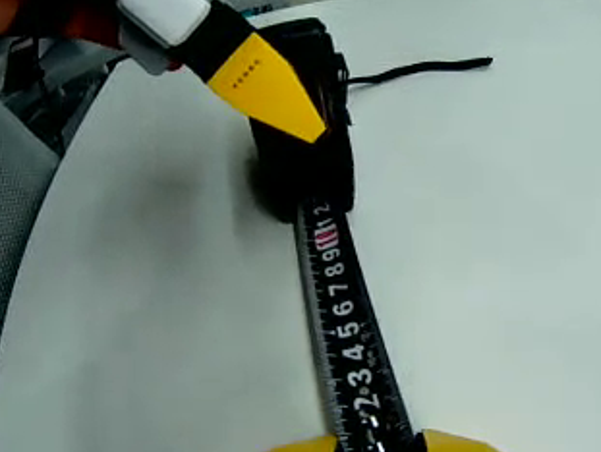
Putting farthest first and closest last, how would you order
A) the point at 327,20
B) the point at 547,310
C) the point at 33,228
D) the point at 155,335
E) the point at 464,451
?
1. the point at 327,20
2. the point at 33,228
3. the point at 155,335
4. the point at 547,310
5. the point at 464,451

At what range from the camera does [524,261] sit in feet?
0.519

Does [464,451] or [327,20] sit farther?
[327,20]

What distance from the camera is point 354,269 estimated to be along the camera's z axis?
0.523ft

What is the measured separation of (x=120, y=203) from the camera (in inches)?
9.95

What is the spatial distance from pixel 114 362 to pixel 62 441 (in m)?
0.046

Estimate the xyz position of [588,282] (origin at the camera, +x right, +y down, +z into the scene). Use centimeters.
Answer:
(12.2, 2.4, 14.2)

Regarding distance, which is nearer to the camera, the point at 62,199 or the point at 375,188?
the point at 375,188

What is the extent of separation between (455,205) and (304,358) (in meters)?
0.105

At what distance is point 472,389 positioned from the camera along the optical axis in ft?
0.410

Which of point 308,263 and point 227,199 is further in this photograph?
point 227,199

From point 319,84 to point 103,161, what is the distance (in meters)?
0.215

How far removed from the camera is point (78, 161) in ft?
1.049

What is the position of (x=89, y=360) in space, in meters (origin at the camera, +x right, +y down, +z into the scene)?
(-0.103, 0.060, 0.168)

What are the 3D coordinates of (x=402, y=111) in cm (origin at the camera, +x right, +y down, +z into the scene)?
(6.8, -8.0, 26.7)

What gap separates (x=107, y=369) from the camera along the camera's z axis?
0.163 m

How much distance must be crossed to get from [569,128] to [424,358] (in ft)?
0.648

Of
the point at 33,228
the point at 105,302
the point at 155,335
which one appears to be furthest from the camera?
the point at 33,228

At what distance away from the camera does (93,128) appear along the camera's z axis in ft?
1.194

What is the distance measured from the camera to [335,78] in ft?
0.580

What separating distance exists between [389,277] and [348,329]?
3.9 centimetres

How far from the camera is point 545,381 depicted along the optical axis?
119 millimetres

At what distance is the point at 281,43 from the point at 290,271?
0.102 metres
